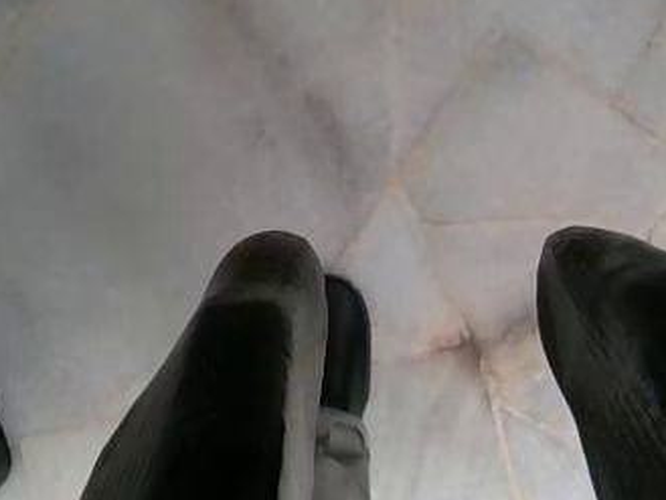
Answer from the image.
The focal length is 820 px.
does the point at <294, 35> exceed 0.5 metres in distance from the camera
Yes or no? yes
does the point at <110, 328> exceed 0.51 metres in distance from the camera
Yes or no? yes
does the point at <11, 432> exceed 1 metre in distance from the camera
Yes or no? no
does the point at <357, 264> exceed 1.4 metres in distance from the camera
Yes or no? no
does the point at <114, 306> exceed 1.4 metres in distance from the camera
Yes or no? no
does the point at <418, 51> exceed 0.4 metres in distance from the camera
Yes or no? yes
